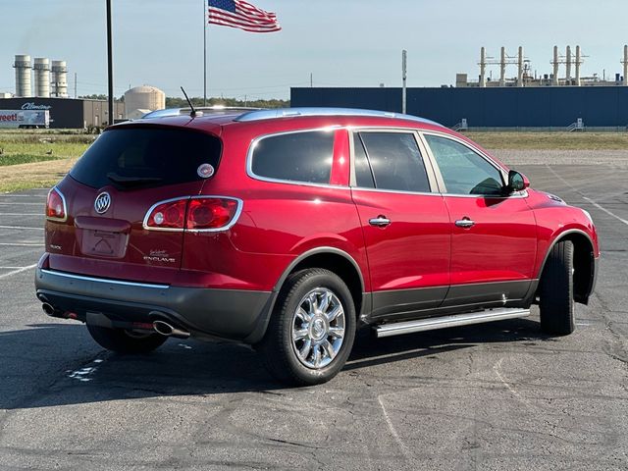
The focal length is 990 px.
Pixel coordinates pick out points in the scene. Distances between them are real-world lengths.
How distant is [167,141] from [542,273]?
3491 mm

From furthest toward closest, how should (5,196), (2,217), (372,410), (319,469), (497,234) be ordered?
(5,196)
(2,217)
(497,234)
(372,410)
(319,469)

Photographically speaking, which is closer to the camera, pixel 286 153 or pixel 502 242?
pixel 286 153

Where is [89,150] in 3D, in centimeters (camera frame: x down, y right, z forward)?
(-58, -154, 679)

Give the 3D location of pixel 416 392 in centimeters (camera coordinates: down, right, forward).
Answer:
(101, 66, 636)

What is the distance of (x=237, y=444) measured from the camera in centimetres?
521

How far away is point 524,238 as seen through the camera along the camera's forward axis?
25.8 feet

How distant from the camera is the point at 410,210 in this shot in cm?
700

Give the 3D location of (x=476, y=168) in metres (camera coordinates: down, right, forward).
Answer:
(-0.53, 1.28, 7.77)

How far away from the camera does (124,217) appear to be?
20.2ft

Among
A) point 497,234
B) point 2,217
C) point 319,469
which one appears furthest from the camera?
point 2,217

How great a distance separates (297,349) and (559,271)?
2795 millimetres

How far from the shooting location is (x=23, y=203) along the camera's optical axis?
855 inches

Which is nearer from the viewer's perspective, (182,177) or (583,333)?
(182,177)

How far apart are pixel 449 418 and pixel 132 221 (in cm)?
226

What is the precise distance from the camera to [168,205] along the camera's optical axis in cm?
602

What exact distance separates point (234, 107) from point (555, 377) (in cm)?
303

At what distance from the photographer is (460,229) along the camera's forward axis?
7.34 m

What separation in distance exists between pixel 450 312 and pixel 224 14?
93.6ft

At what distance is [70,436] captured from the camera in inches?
210

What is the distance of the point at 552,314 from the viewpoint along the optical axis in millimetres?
8125

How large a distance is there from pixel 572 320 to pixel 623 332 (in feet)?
1.67

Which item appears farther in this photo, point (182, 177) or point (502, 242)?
point (502, 242)
